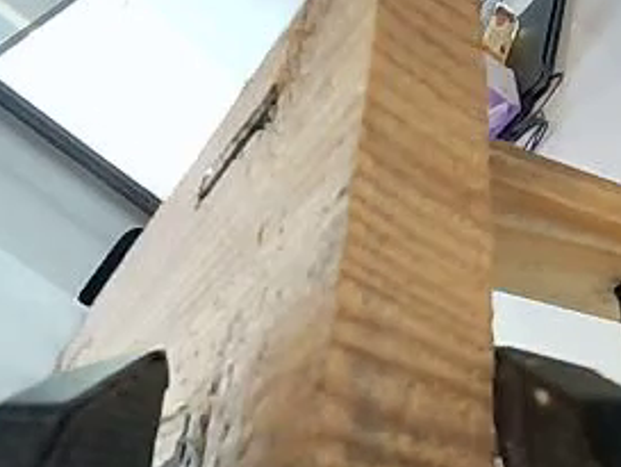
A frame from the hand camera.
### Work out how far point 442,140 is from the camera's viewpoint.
Roughly 11.9cm.

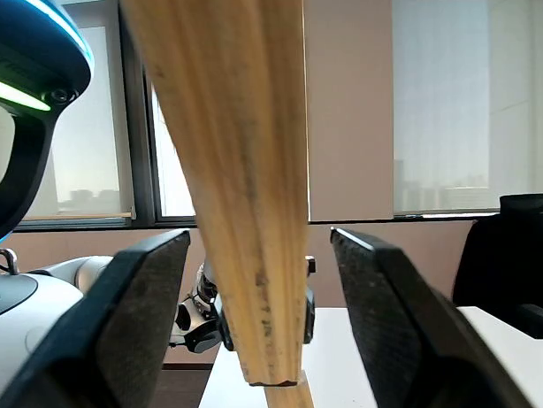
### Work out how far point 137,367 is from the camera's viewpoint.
Roughly 6.3cm.

